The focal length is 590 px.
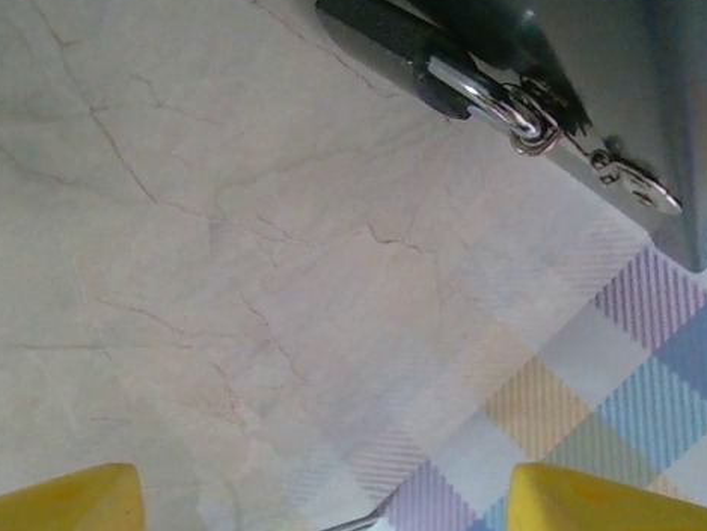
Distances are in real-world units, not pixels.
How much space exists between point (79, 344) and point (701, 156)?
0.145 meters

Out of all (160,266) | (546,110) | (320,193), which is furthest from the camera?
(320,193)

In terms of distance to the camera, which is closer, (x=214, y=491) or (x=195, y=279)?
(x=195, y=279)

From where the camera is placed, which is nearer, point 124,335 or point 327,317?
point 124,335

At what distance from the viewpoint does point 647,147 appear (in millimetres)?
76

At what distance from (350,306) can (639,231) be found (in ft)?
1.294

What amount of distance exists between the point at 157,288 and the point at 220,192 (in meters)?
0.034

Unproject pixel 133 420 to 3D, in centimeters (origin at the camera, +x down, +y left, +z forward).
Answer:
(5.3, 7.6, 19.8)

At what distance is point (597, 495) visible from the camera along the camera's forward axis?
79mm

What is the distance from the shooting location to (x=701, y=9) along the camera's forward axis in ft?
0.143

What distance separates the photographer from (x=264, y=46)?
12.9 cm

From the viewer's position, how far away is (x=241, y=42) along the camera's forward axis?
125 mm

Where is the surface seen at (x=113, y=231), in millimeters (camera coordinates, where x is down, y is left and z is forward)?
(-8, 56, 136)

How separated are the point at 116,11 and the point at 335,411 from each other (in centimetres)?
26.4

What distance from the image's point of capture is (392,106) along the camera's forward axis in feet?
0.577

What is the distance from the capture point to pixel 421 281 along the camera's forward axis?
0.930 ft

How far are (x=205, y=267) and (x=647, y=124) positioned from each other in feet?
0.418

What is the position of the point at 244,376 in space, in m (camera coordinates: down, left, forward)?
(0.044, 0.043, 0.231)

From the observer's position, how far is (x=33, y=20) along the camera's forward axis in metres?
0.094

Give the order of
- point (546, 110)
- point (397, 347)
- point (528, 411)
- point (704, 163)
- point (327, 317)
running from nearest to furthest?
1. point (704, 163)
2. point (546, 110)
3. point (327, 317)
4. point (397, 347)
5. point (528, 411)

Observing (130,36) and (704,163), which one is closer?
(704,163)

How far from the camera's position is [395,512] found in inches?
28.01

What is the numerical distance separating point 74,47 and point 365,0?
0.181ft
